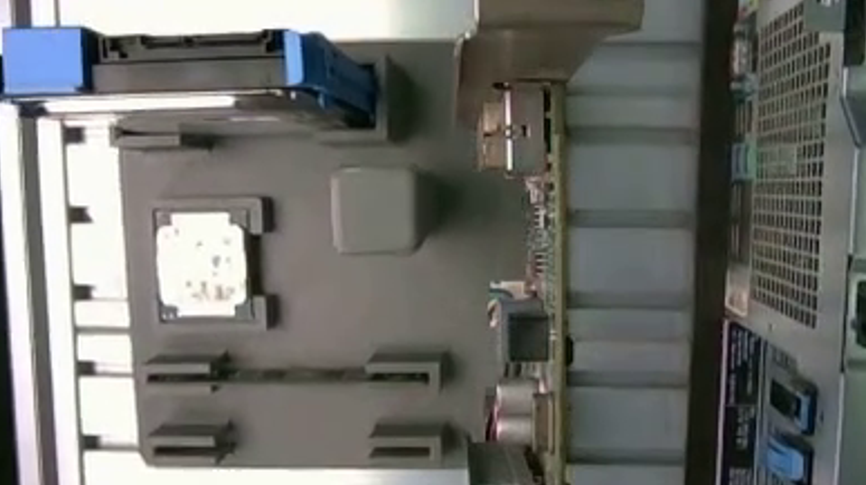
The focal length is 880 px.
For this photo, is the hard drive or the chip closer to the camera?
Pretty sure it's the hard drive.

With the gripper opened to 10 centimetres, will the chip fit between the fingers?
yes

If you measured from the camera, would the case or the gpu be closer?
The gpu is in front.

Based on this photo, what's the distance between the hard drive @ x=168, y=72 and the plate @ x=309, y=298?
It comes to 17.5 centimetres.

